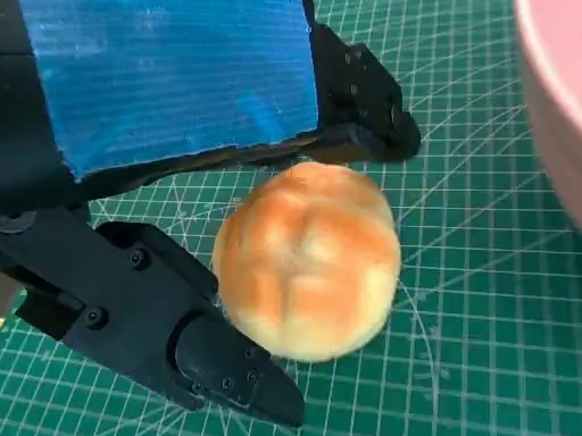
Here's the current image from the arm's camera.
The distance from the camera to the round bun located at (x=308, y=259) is 15.0 cm.
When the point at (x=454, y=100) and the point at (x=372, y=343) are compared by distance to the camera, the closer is the point at (x=372, y=343).
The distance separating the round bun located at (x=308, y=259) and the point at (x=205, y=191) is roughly 10.6 cm.
